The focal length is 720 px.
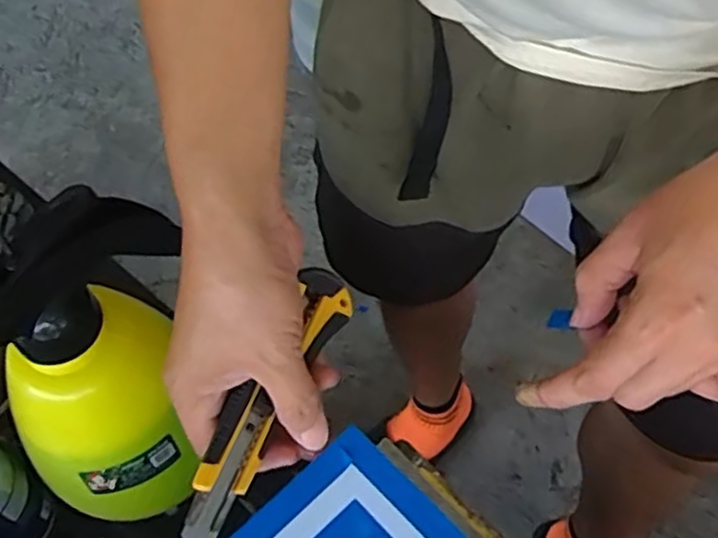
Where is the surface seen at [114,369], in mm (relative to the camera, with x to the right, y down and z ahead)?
(-144, 59, 411)

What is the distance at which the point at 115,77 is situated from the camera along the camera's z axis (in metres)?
1.609

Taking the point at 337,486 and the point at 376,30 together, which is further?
the point at 376,30

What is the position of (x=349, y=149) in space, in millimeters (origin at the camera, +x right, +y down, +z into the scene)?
(-9, -93, 559)

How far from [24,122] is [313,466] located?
1.442 m

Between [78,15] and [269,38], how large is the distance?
63.68 inches

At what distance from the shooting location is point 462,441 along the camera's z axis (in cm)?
116.5

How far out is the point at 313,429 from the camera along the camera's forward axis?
1.222 feet

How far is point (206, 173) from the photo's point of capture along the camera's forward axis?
0.327 meters

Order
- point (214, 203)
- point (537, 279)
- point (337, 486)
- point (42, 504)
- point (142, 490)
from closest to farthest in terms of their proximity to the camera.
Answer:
point (214, 203) → point (337, 486) → point (142, 490) → point (42, 504) → point (537, 279)

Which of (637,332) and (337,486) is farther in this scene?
(337,486)

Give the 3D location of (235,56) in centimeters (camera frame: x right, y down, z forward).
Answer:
(-5.8, -9.9, 33.1)

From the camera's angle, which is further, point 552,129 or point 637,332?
point 552,129

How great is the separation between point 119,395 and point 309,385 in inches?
5.19

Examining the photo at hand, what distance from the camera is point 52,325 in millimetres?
377

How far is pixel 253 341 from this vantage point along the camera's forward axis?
333 mm

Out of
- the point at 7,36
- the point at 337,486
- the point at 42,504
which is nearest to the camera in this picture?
the point at 337,486

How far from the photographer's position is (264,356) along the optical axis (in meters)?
0.337

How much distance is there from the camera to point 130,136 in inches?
59.18

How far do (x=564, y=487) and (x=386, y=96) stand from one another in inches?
32.18

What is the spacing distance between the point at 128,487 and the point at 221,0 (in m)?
0.302

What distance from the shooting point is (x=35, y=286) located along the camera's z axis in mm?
350

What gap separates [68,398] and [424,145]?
0.286 m
